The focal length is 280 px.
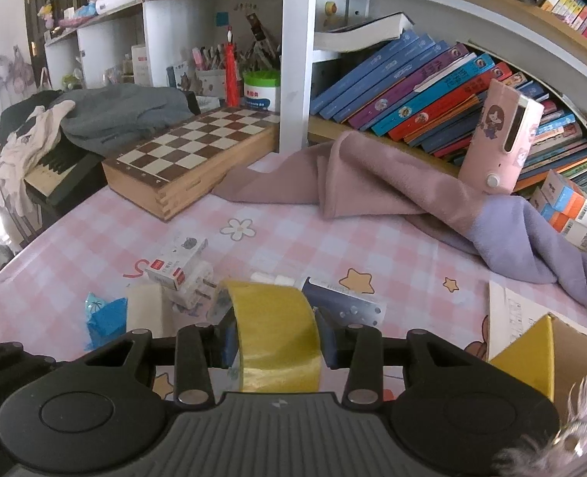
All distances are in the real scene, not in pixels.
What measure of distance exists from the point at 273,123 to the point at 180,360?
1.426 feet

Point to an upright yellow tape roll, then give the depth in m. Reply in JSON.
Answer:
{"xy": [276, 335], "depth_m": 0.108}

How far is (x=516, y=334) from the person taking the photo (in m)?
0.231

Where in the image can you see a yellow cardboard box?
(526,354)

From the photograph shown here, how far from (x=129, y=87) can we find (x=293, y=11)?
0.399 m

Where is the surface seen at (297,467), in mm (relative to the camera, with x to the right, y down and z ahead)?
(1, 38, 37)

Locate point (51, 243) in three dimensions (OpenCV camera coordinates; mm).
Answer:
(-318, 4, 281)

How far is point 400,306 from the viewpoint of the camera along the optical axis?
260mm

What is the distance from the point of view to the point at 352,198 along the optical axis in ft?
1.090

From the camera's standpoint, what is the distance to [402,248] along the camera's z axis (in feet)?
1.040

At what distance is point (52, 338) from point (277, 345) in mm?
250

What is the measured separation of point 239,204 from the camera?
0.356m

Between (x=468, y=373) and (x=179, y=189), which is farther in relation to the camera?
(x=179, y=189)

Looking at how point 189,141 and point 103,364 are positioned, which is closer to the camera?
point 103,364

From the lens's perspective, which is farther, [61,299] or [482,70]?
[482,70]

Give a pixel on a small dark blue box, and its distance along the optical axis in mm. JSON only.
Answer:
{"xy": [341, 300], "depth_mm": 225}

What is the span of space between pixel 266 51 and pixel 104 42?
0.656 meters

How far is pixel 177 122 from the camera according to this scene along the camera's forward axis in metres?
0.438

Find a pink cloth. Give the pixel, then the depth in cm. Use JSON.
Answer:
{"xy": [364, 177], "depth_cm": 34.4}

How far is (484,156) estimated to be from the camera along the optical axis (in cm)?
31.0

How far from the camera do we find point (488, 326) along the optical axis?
24.2 cm
